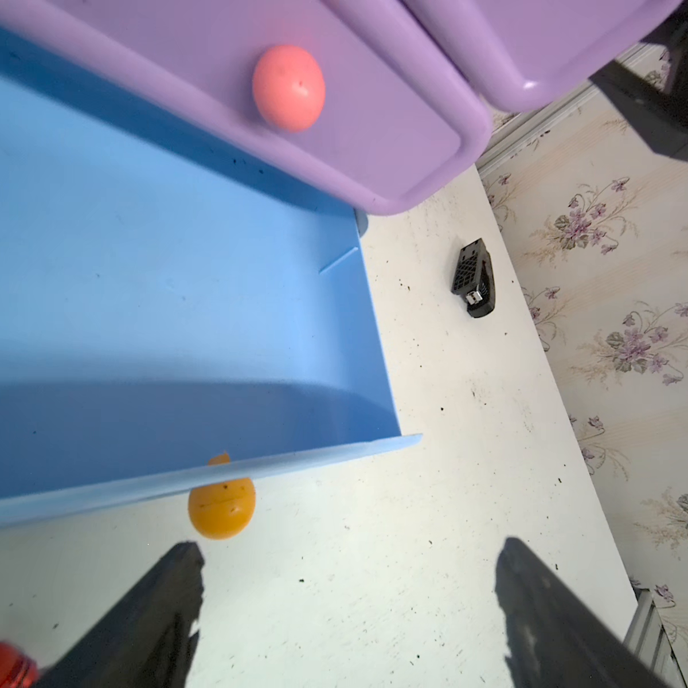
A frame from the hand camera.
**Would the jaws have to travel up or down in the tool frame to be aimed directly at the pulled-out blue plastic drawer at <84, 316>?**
Up.

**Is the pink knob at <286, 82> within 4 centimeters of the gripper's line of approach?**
No.

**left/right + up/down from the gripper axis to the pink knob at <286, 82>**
Left 0.020 meters / up 0.101 meters.

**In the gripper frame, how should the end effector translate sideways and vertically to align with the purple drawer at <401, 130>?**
Right 0.022 meters / up 0.088 meters.

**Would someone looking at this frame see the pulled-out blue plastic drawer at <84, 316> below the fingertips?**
No.

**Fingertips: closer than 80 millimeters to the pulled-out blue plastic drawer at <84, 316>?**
No.

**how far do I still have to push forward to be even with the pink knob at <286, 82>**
0.079 meters.

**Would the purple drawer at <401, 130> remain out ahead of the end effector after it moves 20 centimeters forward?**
No.

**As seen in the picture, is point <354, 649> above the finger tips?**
No.

